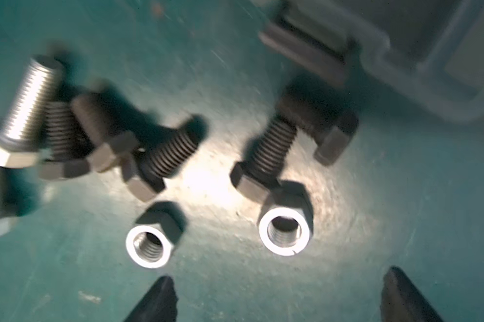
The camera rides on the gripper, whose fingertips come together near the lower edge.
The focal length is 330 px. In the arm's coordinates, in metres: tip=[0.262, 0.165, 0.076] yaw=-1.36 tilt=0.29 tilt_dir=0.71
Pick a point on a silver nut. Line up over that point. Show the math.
Silver nut: at (286, 222)
Spot straight below the gripper: (281, 214)
Error right in the image: about 0.001 m
Error up in the image: about -0.008 m
Image right, in the arm's axes = (cos(yaw), sin(yaw)) = (cos(-1.36), sin(-1.36)) = (0.209, -0.978)
Image up, in the arm's axes = (-sin(yaw), cos(yaw)) = (0.978, 0.209)
Move = error right * image right + error up * image up = 0.001 * (0.209, -0.978) + (-0.008) * (0.978, 0.209) = (-0.008, -0.003) m
Goal = tip + move = (0.262, 0.165) + (-0.008, -0.003) = (0.254, 0.162) m
Distance to move = sqrt((-0.008)^2 + (-0.003)^2) = 0.009 m
Lined up before moving (within 0.02 m)? 0.009 < 0.02, so yes
